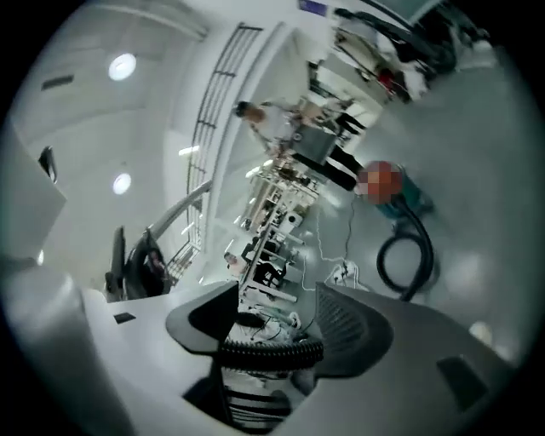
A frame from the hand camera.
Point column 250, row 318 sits 0.91 m from the camera.
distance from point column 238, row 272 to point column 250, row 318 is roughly 1.59 m
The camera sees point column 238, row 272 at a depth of 2.39 m.
